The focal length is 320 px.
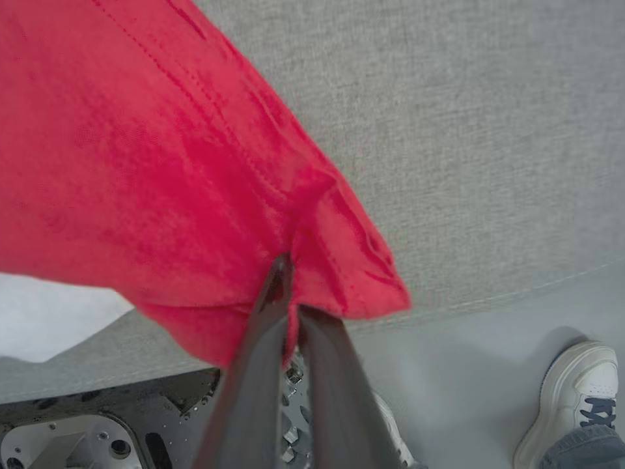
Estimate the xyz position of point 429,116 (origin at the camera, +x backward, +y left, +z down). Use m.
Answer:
(-0.127, -0.045, -0.046)

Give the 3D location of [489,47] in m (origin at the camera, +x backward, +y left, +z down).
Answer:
(-0.125, -0.067, -0.071)

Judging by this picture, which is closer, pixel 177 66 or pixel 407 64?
pixel 177 66

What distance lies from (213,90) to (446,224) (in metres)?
0.11

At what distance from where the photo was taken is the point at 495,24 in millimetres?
124

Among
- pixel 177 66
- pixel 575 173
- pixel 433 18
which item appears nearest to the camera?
pixel 177 66

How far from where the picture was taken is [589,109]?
0.14 metres

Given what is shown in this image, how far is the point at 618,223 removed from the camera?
0.523ft

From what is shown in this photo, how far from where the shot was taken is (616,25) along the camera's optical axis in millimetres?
132

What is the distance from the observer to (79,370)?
0.15m

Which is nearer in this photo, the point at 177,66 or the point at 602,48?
the point at 177,66

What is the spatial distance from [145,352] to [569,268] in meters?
0.21

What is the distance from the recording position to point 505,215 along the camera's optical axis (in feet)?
0.48

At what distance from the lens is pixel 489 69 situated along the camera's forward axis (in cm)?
12.7

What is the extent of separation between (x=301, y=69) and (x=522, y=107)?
9.0cm

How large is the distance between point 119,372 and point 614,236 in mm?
249

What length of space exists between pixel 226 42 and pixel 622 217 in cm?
19.1

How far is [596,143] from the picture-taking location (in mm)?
145

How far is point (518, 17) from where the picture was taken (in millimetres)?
125

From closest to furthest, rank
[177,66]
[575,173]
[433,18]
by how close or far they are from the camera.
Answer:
1. [177,66]
2. [433,18]
3. [575,173]

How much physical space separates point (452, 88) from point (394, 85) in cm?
2.3

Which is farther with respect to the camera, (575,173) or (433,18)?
(575,173)

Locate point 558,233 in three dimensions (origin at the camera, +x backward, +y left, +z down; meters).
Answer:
(-0.155, -0.112, 0.000)
